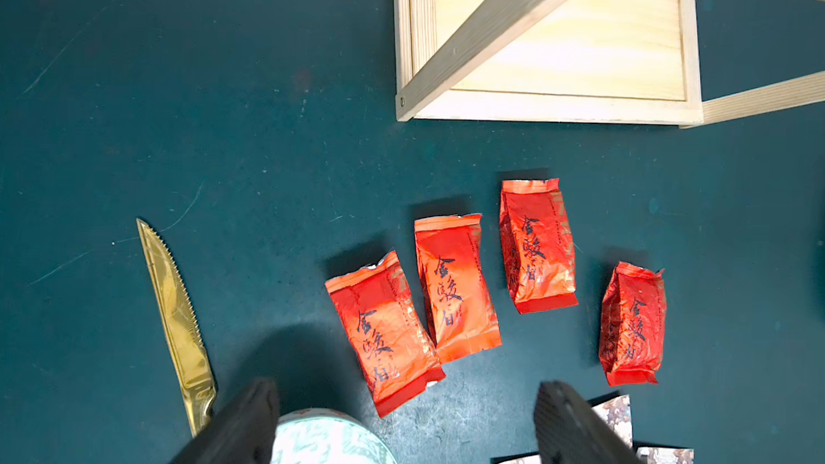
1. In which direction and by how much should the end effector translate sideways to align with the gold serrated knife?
152 millimetres left
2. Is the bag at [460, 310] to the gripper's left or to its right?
right
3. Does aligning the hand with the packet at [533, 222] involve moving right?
yes
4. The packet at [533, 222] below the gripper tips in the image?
no
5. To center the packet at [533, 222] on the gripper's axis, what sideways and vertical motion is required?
102 millimetres right, 70 millimetres down
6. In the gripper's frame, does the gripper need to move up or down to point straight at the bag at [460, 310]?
down
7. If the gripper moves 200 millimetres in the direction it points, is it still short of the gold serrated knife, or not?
no
